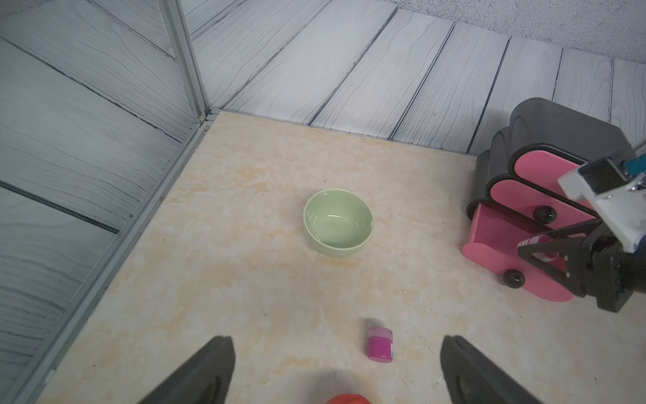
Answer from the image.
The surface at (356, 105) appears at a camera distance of 21.4 inches.
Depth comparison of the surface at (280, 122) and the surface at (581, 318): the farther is the surface at (280, 122).
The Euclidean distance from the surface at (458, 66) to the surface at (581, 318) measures 19.6 inches.
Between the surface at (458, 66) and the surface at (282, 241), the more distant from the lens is the surface at (458, 66).
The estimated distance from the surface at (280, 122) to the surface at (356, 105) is 7.6 inches.
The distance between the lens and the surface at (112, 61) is 13.9 inches.
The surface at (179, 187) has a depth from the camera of 16.1 inches.
